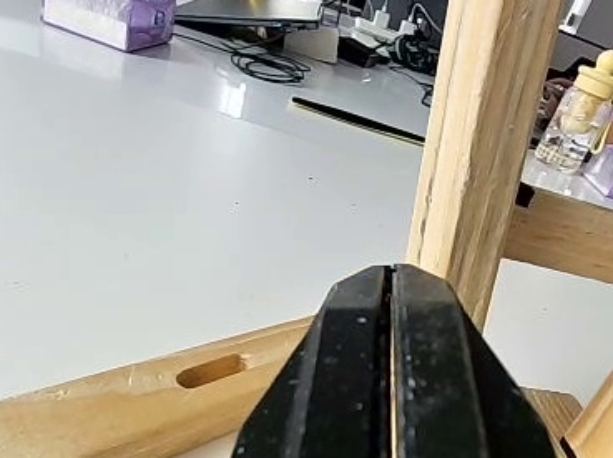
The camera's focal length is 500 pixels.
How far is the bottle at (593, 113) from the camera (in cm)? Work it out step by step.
Real size ≈ 7.9 cm
Opposite edges: (564, 99), (610, 122)
Size in the image = √((610 - 564)² + (122 - 99)²) = 51 px
Distance = focal length × real size / size in the image = 500 × 7.9 / 51 = 77.5 cm
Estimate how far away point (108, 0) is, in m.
0.54
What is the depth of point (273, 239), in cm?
34.0
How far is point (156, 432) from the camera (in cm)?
17.7
